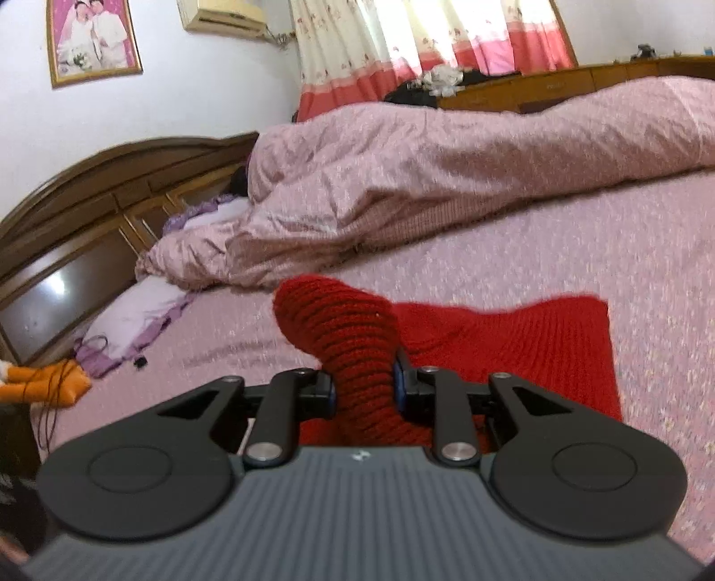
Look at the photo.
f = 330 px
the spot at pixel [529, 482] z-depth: 0.04 m
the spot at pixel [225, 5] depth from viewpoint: 1.59 m
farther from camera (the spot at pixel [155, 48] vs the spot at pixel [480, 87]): The spot at pixel [480, 87]
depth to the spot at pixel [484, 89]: 1.86 m
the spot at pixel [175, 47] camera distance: 1.43 m
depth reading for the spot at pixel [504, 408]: 0.07 m
